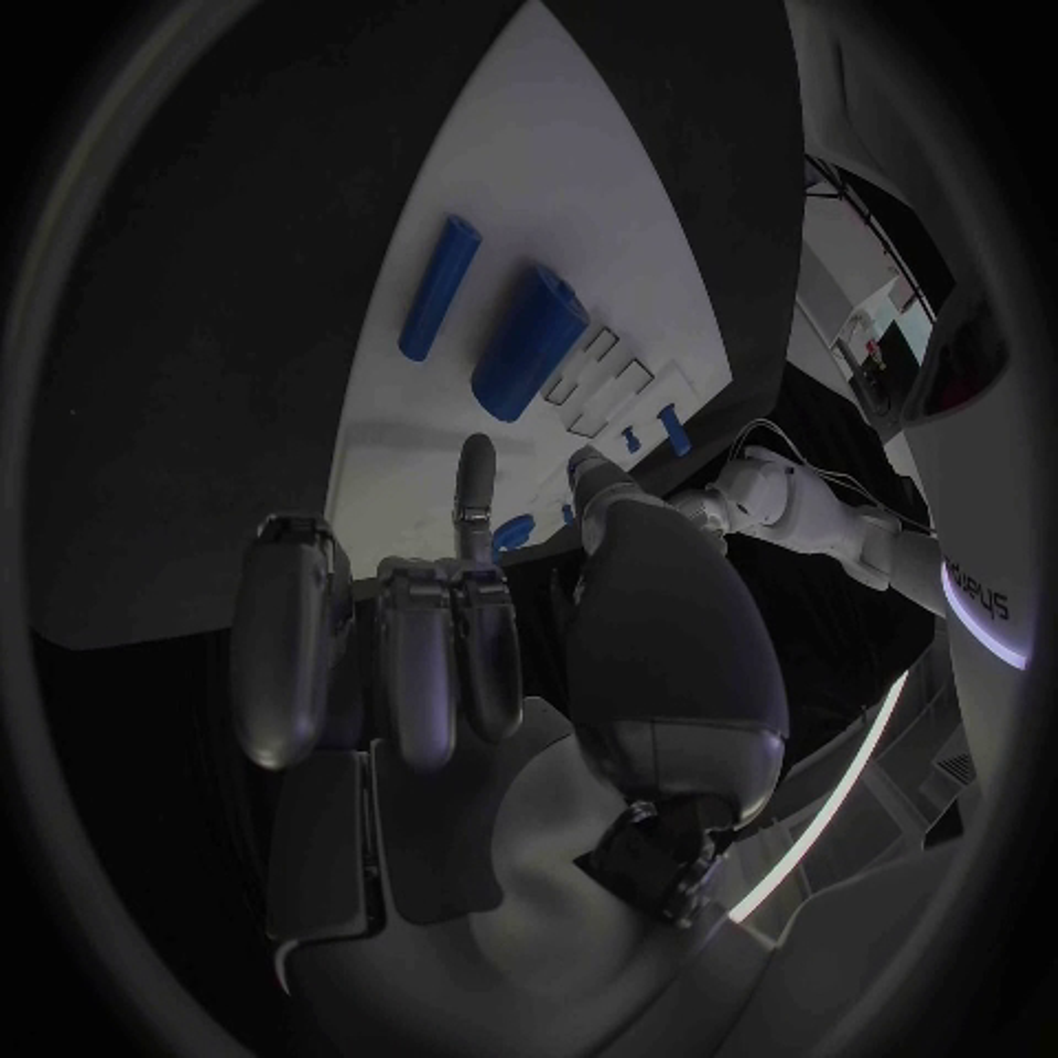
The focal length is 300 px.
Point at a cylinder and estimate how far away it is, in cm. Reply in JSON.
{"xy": [461, 241], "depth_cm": 7.6}
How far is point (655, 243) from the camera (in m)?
0.114
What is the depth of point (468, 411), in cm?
16.9
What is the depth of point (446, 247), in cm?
7.8
